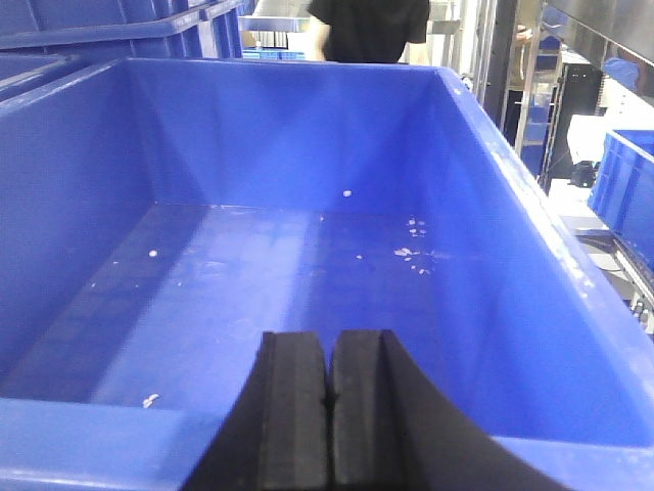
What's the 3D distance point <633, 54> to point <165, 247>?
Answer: 54.0 cm
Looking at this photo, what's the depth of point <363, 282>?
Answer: 46.6 cm
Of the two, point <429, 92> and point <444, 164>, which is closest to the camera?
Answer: Point <444, 164>
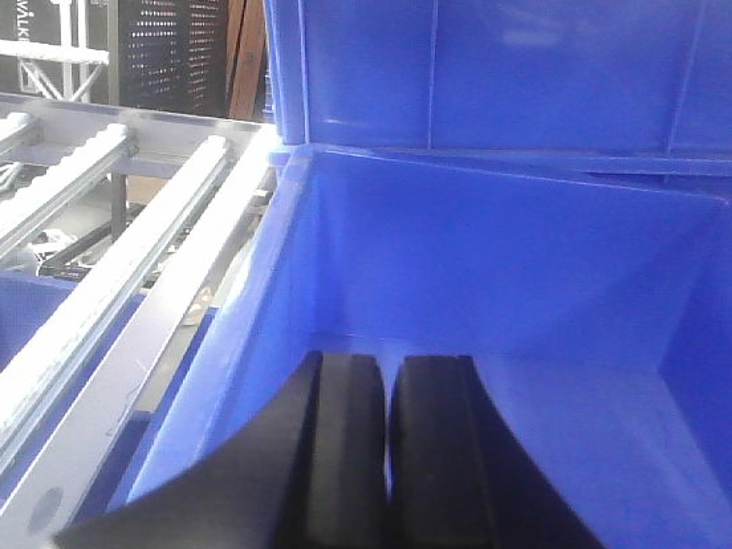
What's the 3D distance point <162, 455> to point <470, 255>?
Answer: 35.2 cm
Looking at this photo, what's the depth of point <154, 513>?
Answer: 6.9 cm
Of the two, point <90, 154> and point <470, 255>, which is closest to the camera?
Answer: Point <470, 255>
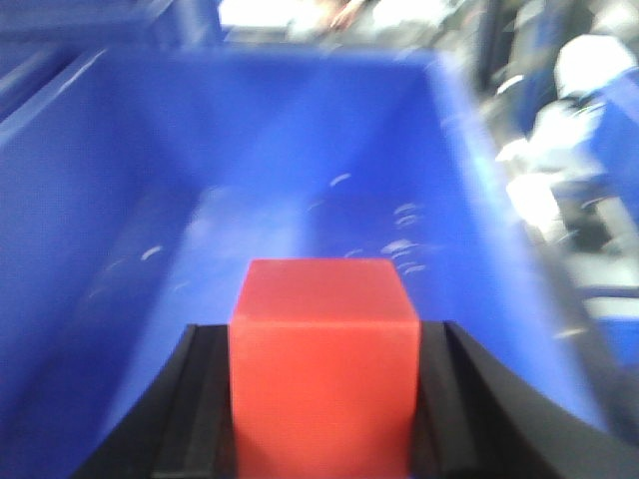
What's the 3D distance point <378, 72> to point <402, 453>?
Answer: 44.8 cm
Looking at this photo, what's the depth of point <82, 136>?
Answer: 44.9 cm
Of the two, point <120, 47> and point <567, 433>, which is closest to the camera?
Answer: Point <567, 433>
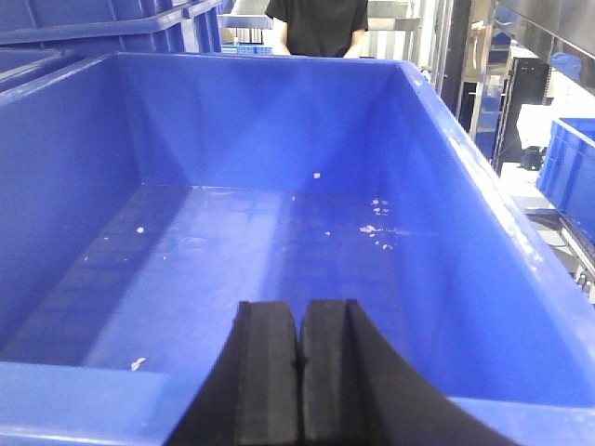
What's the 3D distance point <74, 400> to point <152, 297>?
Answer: 28.1 cm
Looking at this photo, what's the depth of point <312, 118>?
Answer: 54.5 cm
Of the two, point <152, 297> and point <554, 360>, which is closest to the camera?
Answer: Point <554, 360>
